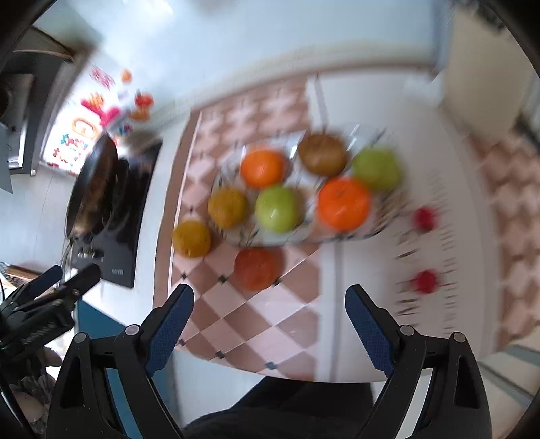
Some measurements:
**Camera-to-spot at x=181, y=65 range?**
About 32.7 centimetres

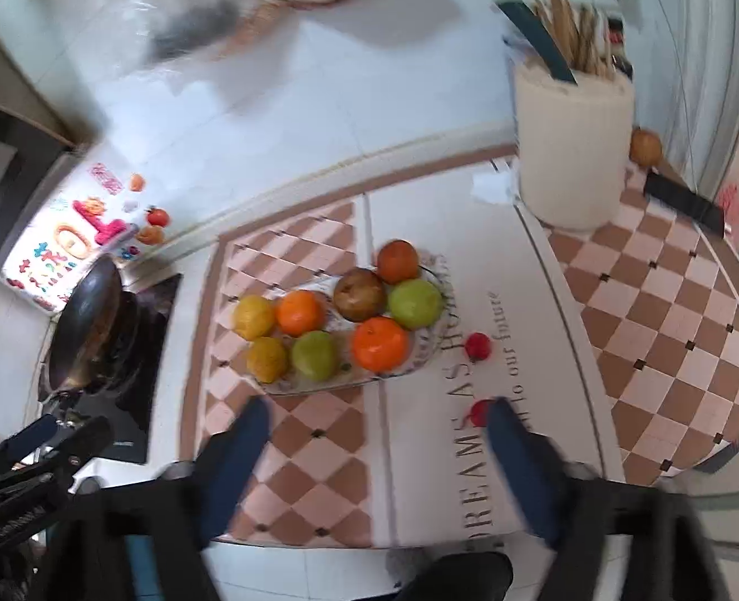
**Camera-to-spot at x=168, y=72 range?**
About 37.0 centimetres

